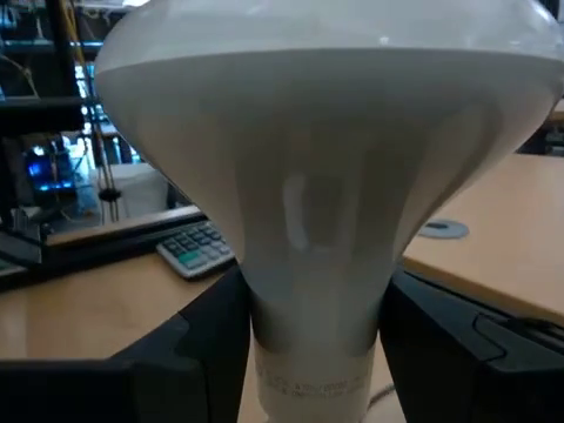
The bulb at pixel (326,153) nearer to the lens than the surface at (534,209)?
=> yes
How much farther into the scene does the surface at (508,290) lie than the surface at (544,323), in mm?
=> 81 millimeters
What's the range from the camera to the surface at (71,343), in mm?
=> 313 millimeters
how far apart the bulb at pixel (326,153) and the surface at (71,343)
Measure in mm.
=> 334 millimeters
